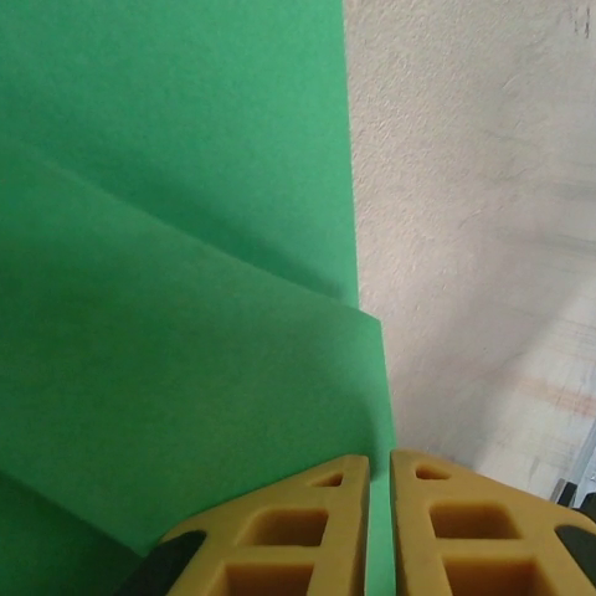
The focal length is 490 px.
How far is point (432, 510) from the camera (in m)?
0.069
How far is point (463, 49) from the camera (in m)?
0.115
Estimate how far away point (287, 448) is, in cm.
7.6
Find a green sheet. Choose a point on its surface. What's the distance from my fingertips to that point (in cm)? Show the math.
Where the fingertips would meet: at (375, 471), depth ≈ 9.4 cm
Green sheet: at (162, 378), depth ≈ 5.8 cm
Forward = object depth − fingertip depth = 5.8 − 9.4 = -3.6 cm
Right of the fingertips ≈ -2.6 cm
Down from the fingertips ≈ -2.4 cm
Distance = √(forward² + right² + down²) = √((-3.6)² + (-2.6)² + (-2.4)²) = 5.0 cm
